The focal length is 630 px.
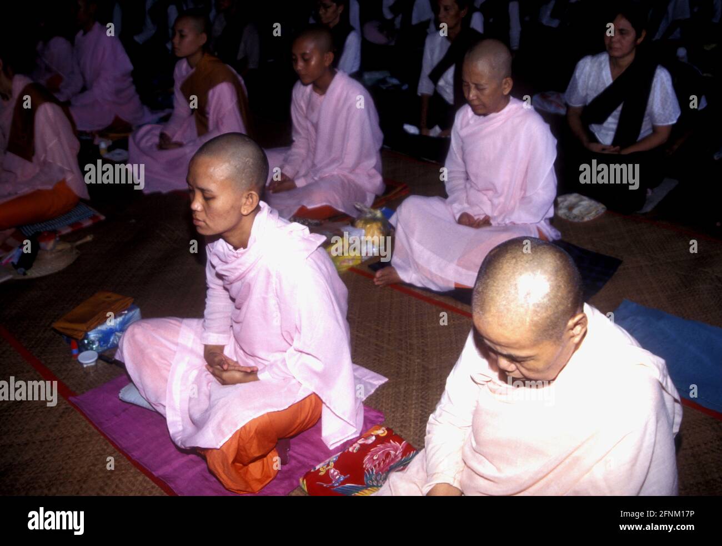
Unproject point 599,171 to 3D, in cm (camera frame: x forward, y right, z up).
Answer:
(510, 194, 83)

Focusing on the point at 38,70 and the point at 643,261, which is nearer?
the point at 643,261

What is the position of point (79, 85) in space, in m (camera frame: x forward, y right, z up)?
(7.21, -3.24, 2.16)

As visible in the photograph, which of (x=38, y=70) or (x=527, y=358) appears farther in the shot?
(x=38, y=70)

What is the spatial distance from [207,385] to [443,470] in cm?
128

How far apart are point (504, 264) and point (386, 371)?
74.1 inches

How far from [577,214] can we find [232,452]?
343cm

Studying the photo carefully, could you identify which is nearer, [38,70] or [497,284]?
[497,284]

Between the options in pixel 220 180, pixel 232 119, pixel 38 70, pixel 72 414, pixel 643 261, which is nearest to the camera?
pixel 220 180

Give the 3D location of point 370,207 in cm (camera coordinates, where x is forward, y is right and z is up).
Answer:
(509, 8, 53)

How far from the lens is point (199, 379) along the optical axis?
115 inches

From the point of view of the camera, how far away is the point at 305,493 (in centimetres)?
277

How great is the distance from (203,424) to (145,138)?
3.96m

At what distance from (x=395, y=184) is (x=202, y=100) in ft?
6.00

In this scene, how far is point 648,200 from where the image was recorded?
513 centimetres

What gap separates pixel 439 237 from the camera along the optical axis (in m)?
4.05

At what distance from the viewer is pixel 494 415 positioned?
199 cm

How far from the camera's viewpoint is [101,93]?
6.77 meters

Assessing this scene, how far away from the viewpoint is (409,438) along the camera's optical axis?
304 centimetres

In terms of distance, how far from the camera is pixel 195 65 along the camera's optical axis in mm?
5402

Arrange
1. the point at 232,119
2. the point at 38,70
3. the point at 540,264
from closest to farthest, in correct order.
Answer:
1. the point at 540,264
2. the point at 232,119
3. the point at 38,70

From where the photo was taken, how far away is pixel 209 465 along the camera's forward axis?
263 cm

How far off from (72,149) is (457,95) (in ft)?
11.2
